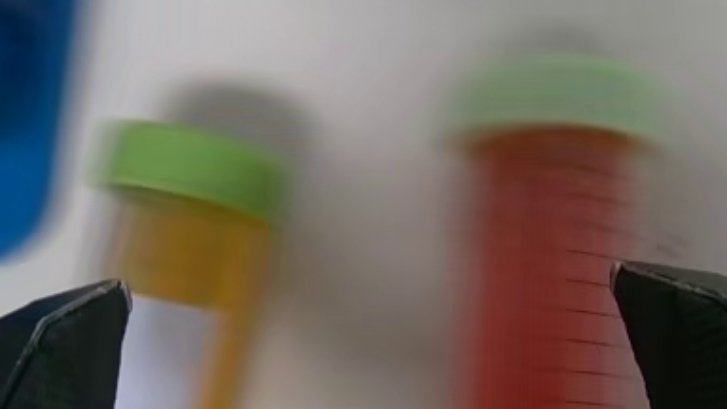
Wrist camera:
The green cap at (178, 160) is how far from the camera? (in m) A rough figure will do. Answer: 0.12
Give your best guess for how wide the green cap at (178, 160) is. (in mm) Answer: 12
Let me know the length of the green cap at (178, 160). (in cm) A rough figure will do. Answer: 3
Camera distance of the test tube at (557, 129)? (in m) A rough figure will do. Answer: 0.12
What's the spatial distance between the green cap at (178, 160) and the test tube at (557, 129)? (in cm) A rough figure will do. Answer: 6
